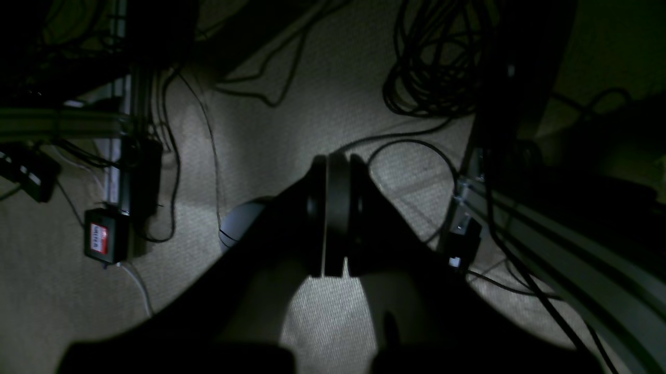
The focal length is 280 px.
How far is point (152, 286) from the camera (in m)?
0.779
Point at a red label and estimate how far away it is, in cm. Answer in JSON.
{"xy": [101, 239], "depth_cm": 66.9}
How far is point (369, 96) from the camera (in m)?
0.560
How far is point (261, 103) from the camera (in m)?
0.612
